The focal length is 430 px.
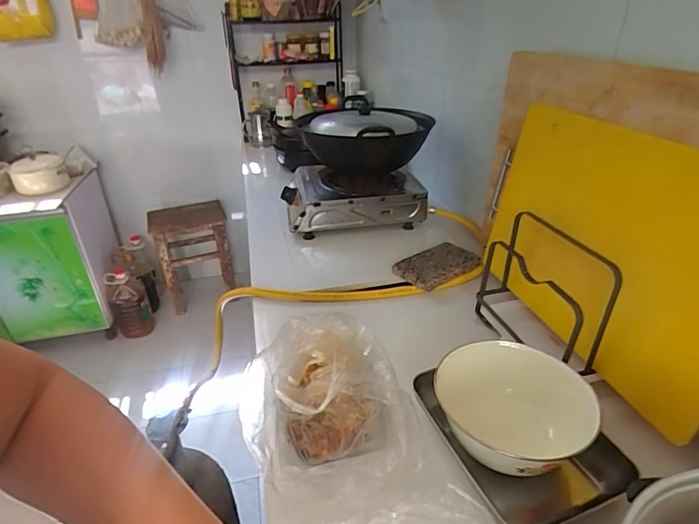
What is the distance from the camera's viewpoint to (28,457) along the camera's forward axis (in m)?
0.283

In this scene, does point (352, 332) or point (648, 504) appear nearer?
point (648, 504)

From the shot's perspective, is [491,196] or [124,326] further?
[124,326]

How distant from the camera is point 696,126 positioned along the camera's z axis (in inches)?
21.64

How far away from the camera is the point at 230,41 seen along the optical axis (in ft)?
6.112

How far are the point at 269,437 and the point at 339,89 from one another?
1.706 meters

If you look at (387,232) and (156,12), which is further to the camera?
(156,12)

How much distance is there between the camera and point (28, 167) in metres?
1.737

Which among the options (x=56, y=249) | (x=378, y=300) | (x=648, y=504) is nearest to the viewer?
(x=648, y=504)

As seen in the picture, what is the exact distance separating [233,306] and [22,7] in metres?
1.532

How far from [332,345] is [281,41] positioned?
1743mm

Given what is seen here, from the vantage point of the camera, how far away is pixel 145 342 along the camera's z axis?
2.082 meters

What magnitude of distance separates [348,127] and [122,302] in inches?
60.36

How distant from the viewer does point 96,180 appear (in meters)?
2.044

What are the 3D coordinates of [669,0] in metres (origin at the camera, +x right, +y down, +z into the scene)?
(0.566, -0.463, 0.755)

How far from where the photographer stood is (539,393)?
0.627 m

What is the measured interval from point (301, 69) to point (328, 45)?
262 millimetres

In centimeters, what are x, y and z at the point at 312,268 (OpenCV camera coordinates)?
(-10.2, 1.8, 118.5)

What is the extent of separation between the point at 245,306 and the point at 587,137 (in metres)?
1.805

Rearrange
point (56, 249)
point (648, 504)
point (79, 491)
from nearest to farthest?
1. point (79, 491)
2. point (648, 504)
3. point (56, 249)

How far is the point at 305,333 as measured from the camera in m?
0.598

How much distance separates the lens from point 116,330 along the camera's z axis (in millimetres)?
2035

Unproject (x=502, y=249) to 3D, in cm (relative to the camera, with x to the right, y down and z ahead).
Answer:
(28.2, -2.3, 79.1)
